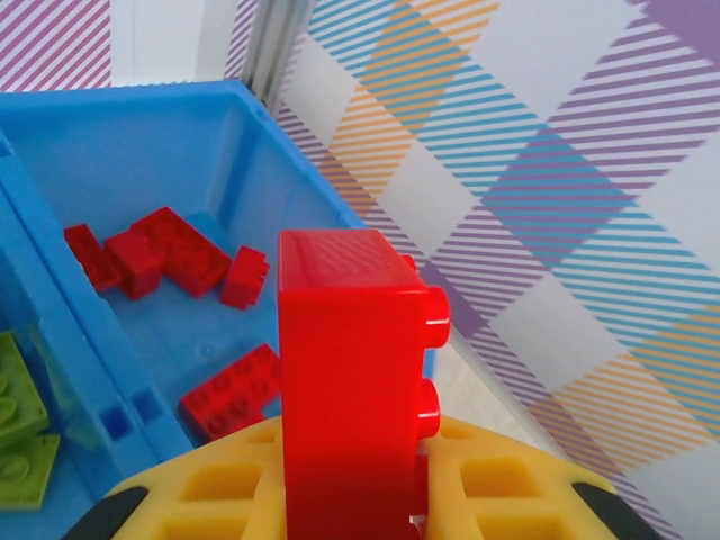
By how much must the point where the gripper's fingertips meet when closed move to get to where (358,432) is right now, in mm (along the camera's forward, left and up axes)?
(-36, 0, 14)

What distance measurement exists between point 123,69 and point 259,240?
0.244m

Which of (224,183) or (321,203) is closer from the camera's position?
(321,203)

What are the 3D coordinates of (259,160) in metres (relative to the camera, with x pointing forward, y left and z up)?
(0.295, 0.063, 0.074)

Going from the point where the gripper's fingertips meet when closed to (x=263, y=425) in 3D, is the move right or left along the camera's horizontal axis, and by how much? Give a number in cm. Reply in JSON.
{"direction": "left", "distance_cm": 1.7}

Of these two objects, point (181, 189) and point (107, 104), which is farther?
point (181, 189)

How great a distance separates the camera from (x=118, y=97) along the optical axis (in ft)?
0.783

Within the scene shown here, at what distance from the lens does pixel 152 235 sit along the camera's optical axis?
11.72 inches

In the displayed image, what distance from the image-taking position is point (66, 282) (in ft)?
0.545

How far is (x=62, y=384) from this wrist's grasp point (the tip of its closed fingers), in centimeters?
13.2

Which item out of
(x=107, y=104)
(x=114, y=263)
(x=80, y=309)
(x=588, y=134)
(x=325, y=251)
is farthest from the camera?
(x=588, y=134)

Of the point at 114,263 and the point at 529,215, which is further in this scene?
the point at 529,215

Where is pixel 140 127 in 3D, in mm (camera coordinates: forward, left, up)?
(259, 126, 85)

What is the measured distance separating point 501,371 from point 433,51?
315 millimetres

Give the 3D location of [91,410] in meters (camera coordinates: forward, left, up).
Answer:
(0.146, 0.087, -0.046)

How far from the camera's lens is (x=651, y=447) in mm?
373

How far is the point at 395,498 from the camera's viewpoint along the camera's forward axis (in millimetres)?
62

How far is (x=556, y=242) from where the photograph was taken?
0.370 m

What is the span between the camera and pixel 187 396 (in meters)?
0.244

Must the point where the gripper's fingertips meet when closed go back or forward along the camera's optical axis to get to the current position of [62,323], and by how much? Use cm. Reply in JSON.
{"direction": "forward", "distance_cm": 6.5}

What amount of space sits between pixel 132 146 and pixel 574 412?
42.5cm

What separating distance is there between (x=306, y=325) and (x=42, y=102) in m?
0.237

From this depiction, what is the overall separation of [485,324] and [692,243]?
0.623 feet

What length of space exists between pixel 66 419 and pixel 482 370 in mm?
354

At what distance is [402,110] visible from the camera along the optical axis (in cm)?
42.9

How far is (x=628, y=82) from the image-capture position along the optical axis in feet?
0.985

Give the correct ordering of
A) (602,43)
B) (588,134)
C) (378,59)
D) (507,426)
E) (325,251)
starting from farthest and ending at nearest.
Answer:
(378,59), (507,426), (588,134), (602,43), (325,251)
